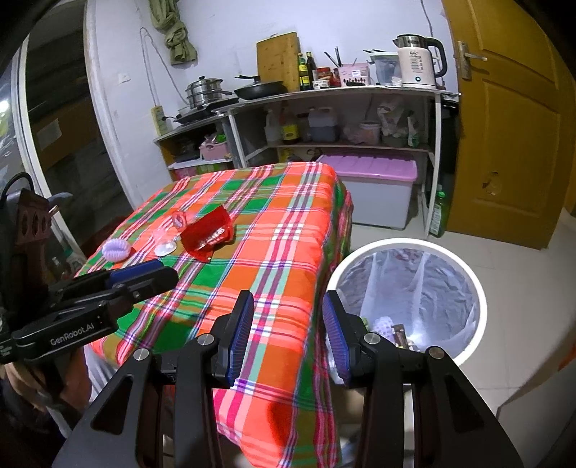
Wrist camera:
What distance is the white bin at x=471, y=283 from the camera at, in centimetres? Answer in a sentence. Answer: Measured from the camera, the white bin at x=471, y=283 is 24.6 cm away.
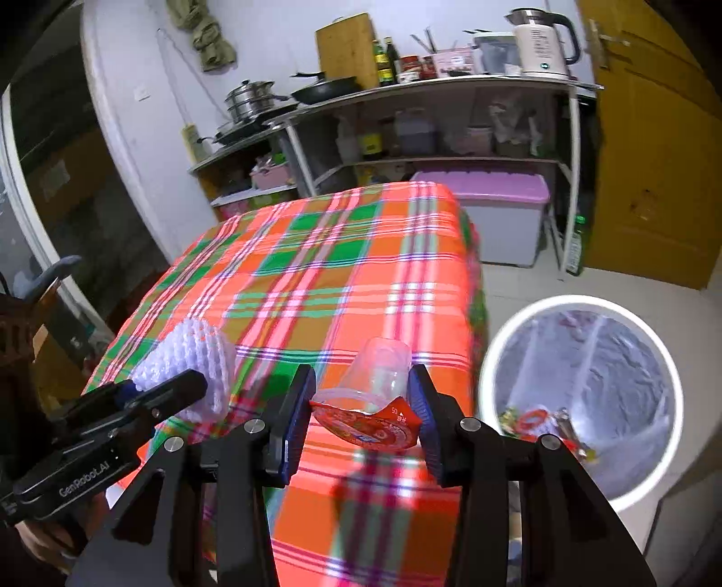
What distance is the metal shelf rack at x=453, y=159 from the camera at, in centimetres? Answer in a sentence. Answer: Measured from the camera, the metal shelf rack at x=453, y=159 is 96.8 cm away.
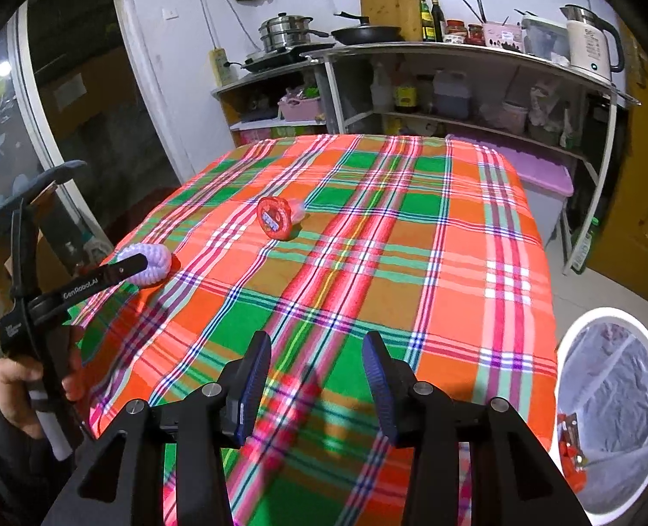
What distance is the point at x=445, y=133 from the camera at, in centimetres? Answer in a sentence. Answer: Measured from the camera, the point at x=445, y=133 is 100.4 cm away.
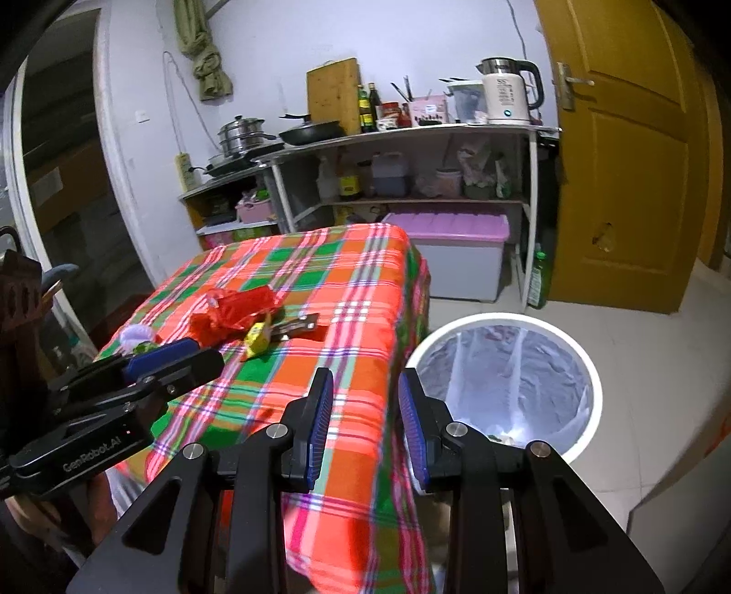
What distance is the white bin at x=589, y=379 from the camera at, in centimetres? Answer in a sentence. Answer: Measured from the camera, the white bin at x=589, y=379 is 24.5 cm away.
